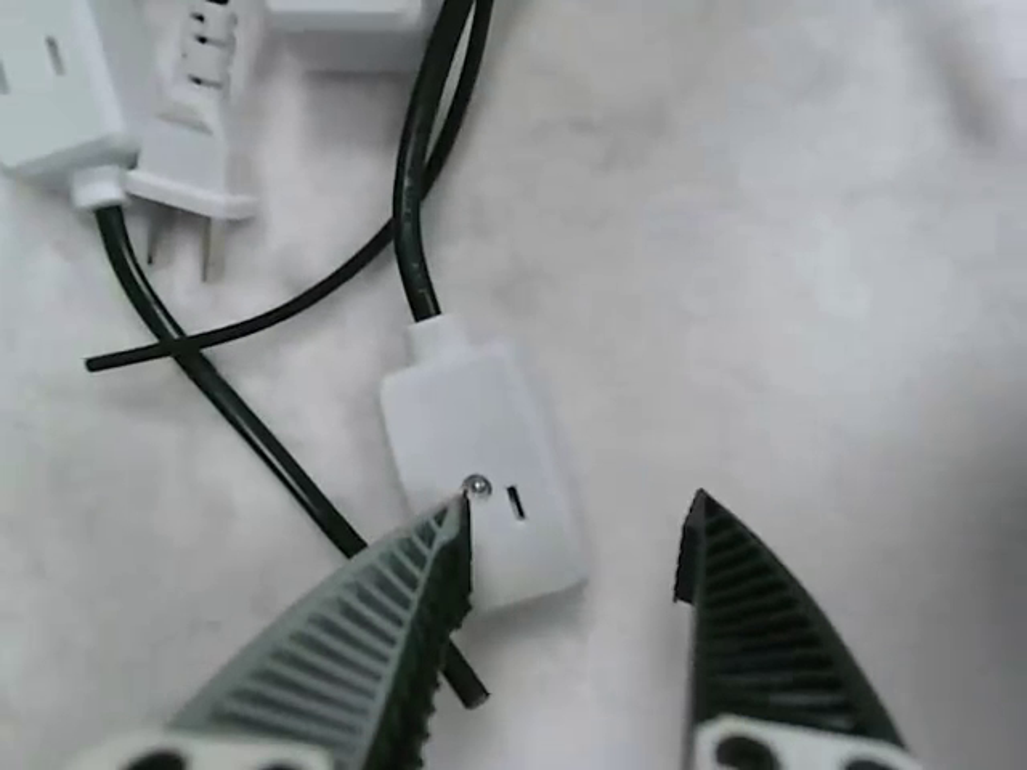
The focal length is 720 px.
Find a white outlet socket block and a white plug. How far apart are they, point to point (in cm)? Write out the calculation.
White outlet socket block: pixel (337, 36), depth ~ 13.2 cm
White plug: pixel (469, 425), depth ~ 14.6 cm
Offset in the image plane ~ 7.5 cm
Depth offset = 14.6 - 13.2 = 1.4 cm
Straight-line distance = sqrt(offset in the image plane**2 + depth offset**2) = sqrt(7.5**2 + 1.4**2) = 7.6 cm
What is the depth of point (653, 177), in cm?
14.6
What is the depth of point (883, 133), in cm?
14.1
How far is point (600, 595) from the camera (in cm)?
15.4
